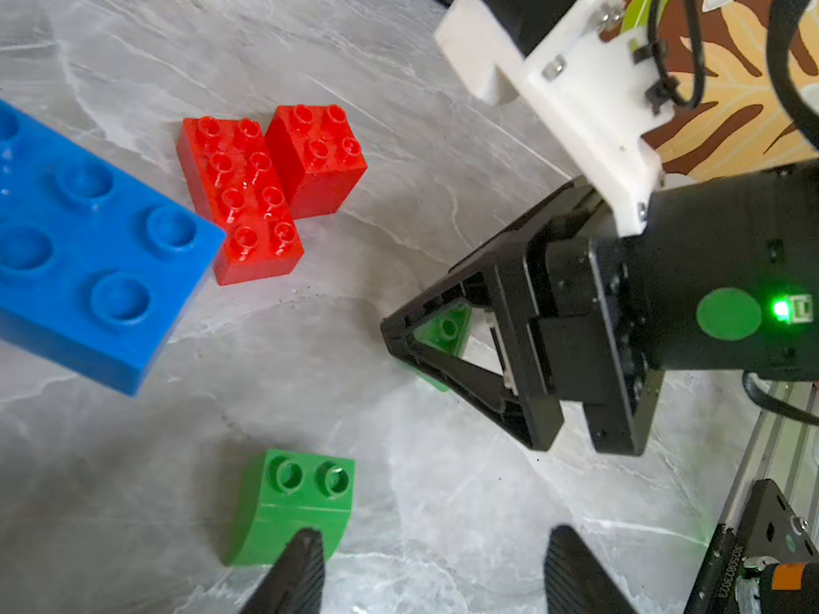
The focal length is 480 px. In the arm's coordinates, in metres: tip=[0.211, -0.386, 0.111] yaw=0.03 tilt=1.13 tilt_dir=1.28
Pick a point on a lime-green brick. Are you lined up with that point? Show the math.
Lime-green brick: pixel (293, 488)
Where the gripper would land if lowered straight down: (276, 578)
Gap right in the picture ≈ -0.008 m (measured parallel to the ground, though from here the point appears right of the landing spot)
Gap up in the picture ≈ 0.022 m
Picture right, in the arm's axes = (cos(yaw), sin(yaw)) = (cos(0.03), sin(0.03)) = (1.000, 0.030)
Picture up, in the arm's axes = (-sin(yaw), cos(yaw)) = (-0.030, 1.000)
Move = gap right × picture right + gap up × picture up = -0.008 × (1.000, 0.030) + 0.022 × (-0.030, 1.000) = (-0.009, 0.022) m
Target = tip + move = (0.211, -0.386) + (-0.009, 0.022) = (0.202, -0.364) m
Length of the move = √((-0.009)² + 0.022²) = 0.024 m
Lined up (within 0.02 m)? 0.024 ≥ 0.02, so no
